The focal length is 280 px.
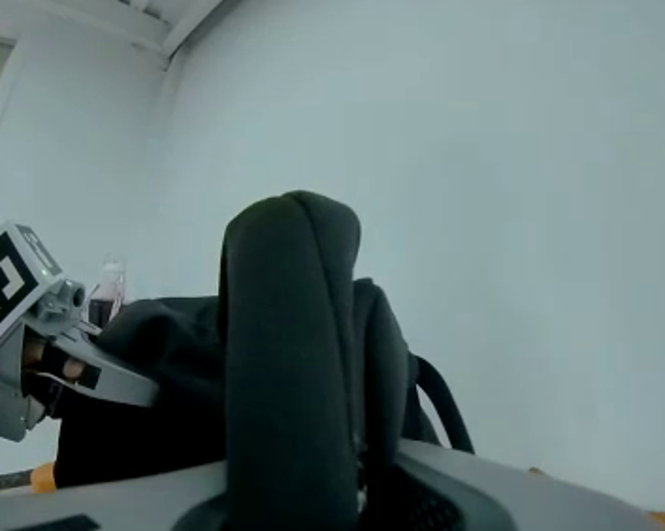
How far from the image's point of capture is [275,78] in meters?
0.956

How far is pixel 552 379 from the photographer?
37.3 centimetres

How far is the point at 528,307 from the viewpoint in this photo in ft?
1.377

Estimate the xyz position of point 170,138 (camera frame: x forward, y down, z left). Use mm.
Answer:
(1475, -735, 925)

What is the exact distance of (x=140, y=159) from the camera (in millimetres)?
1583

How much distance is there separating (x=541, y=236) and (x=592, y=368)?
0.791 ft

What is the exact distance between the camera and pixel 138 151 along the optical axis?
5.166 feet

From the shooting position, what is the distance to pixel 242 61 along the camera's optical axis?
1145 millimetres

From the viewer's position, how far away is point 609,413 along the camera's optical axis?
301mm

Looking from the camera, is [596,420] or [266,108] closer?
[596,420]

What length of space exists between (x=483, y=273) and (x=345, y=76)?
0.670 meters

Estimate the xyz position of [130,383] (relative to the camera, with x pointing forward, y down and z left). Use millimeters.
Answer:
(196, 92, 167)

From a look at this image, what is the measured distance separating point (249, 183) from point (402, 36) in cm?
64.4

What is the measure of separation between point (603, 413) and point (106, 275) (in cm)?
155.6

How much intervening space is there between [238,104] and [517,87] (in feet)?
3.335

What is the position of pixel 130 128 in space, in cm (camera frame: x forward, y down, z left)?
(153.2, -87.1, 126.0)

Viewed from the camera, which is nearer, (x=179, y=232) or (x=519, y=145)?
(x=519, y=145)

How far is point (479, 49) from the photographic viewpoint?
0.523 metres

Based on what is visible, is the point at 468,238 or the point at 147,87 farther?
the point at 147,87

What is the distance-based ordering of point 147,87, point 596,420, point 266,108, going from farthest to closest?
point 147,87, point 266,108, point 596,420

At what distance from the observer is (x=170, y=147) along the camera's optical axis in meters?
1.449

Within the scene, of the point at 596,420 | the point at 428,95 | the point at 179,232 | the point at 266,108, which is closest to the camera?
the point at 596,420

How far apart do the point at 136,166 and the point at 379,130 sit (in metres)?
1.631
